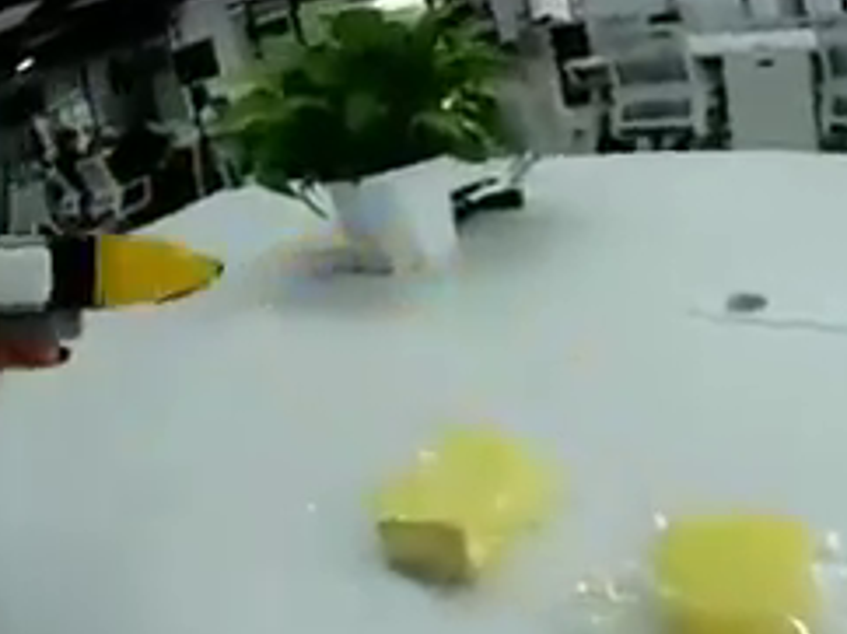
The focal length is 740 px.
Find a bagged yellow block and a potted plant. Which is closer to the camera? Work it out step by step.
Bagged yellow block: at (474, 492), depth ~ 39.9 cm
Potted plant: at (386, 96), depth ~ 77.0 cm
Depths: 39.9 < 77.0
Closer: bagged yellow block
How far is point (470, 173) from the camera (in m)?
1.178
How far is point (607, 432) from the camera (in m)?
0.498
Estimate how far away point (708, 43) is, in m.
3.001
